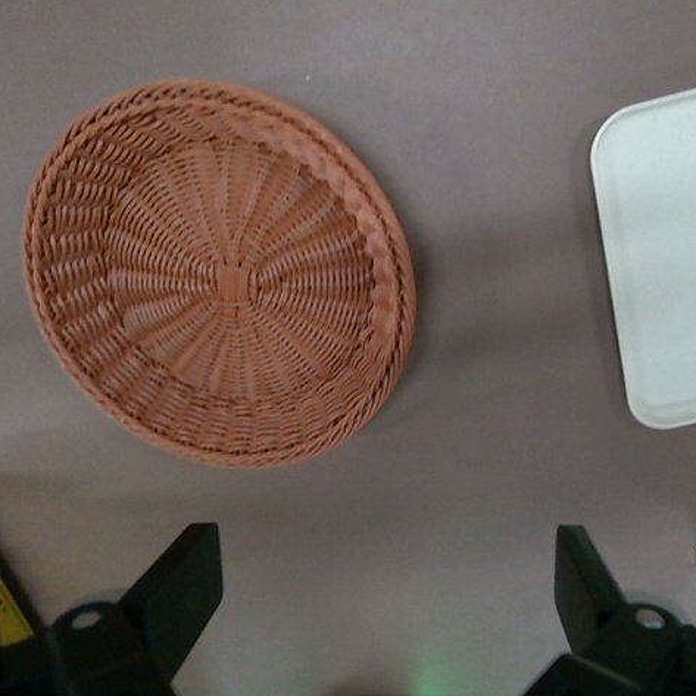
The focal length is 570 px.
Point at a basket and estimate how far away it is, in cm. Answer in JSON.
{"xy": [219, 280], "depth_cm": 45.7}
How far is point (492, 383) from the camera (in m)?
0.496
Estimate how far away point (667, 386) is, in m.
0.489
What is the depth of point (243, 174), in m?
0.428
